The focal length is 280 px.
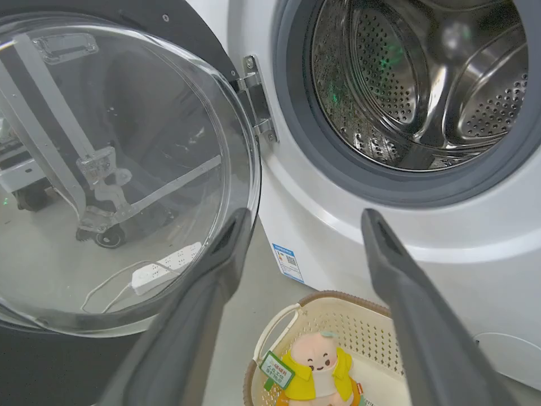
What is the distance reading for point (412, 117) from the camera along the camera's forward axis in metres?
0.65

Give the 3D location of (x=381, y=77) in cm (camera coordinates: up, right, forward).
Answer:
(30.6, 26.9, 64.4)

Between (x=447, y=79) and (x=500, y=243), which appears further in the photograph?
(x=447, y=79)

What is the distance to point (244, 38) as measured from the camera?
1.349 feet

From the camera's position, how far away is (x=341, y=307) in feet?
1.61

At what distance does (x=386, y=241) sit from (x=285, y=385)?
421 millimetres

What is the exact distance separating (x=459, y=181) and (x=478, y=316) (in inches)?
8.41

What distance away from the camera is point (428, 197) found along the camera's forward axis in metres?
0.34

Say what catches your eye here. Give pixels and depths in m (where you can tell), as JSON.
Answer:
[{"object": "plush toy", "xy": [317, 366], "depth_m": 0.415}, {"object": "cream basket", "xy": [327, 300], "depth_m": 0.497}, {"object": "washing machine door", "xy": [96, 169]}, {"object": "steel drum", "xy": [418, 85], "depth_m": 0.607}]

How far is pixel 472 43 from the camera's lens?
49.5 cm

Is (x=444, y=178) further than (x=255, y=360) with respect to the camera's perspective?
No

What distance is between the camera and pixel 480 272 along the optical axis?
327mm

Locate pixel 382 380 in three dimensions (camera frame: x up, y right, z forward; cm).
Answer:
(-32.0, 20.0, 47.7)

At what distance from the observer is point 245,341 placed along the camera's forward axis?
2.120ft

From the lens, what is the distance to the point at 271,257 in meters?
0.85

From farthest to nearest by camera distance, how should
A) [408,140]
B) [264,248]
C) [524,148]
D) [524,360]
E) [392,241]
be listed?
[264,248], [408,140], [524,360], [524,148], [392,241]

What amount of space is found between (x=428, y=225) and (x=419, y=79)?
0.41 metres

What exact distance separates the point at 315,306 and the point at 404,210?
24.2 centimetres
